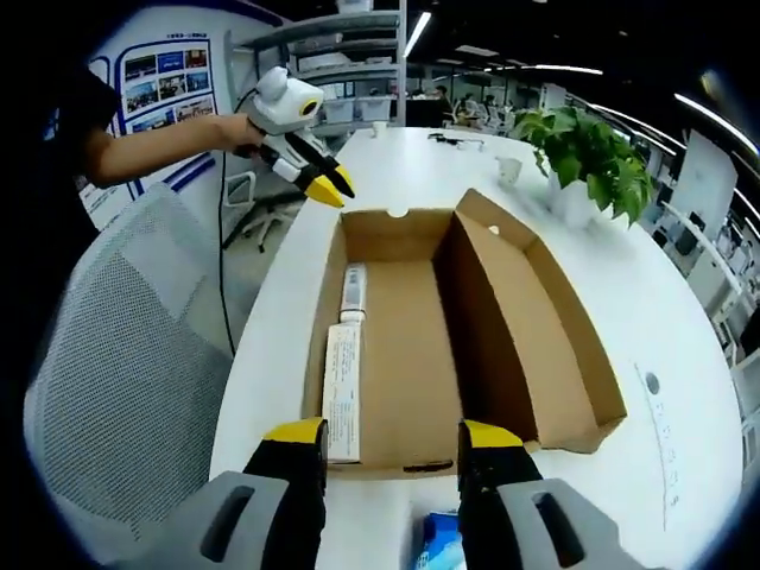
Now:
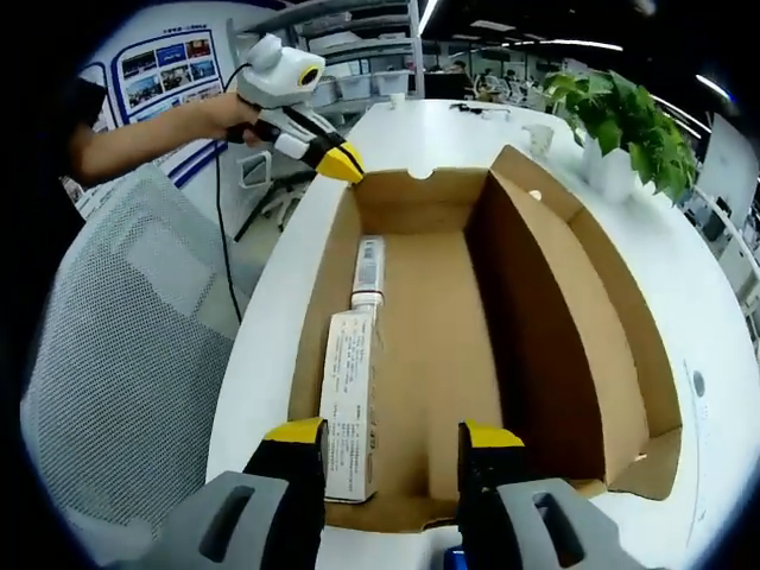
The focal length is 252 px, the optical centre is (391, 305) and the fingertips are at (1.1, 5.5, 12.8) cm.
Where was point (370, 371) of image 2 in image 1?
[359, 368]
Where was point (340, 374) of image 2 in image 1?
[338, 368]
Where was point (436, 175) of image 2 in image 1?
[410, 214]
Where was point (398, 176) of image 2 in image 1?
[378, 215]
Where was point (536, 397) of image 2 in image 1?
[488, 391]
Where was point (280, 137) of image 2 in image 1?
[278, 161]
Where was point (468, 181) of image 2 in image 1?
[436, 219]
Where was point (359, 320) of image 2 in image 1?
[350, 330]
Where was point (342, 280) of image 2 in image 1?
[334, 300]
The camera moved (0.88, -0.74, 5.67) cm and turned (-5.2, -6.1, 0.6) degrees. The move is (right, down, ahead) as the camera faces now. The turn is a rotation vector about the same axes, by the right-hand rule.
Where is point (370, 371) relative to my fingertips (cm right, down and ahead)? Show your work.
Match in image 1: (359, 368)
Lens distortion: small
With the camera's turn undone = (359, 368) rotated by (5.2, 6.1, -0.6) degrees = (387, 344)
Parallax in y = 344 - 371 = -27 px
Pixels from centre = 344 - 305 = 39 px
Depth = (focal length * move down - pixels from centre * move ahead) / parallax = (252 * (-0.74) - 39 * 5.67) / (-27) = (-186.48 - 221.13) / (-27) = -407.61 / (-27) = 15.1 cm
Right of the camera ≈ -1.3 cm
Down from the camera ≈ 4.1 cm
Offset = (right, down, depth) - fingertips = (-1.3, 4.1, 15.1) - (1.1, 5.5, 12.8) = (-2.4, -1.4, 2.3) cm
If I closed now, would that point be between the fingertips? no
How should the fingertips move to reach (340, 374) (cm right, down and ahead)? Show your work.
Match in image 1: (338, 368)
Lens distortion: small
With the camera's turn undone = (338, 368) rotated by (5.2, 6.1, -0.6) degrees = (367, 344)
Parallax in y = 344 - 374 = -30 px
Pixels from centre = 344 - 305 = 39 px
Depth = (focal length * move down - pixels from centre * move ahead) / parallax = (252 * (-0.74) - 39 * 5.67) / (-30) = (-186.48 - 221.13) / (-30) = -407.61 / (-30) = 13.6 cm
Right of the camera ≈ -2.9 cm
Down from the camera ≈ 3.9 cm
Offset = (right, down, depth) - fingertips = (-2.9, 3.9, 13.6) - (1.1, 5.5, 12.8) = (-4.0, -1.6, 0.8) cm
If I closed now, would that point be between the fingertips? maybe
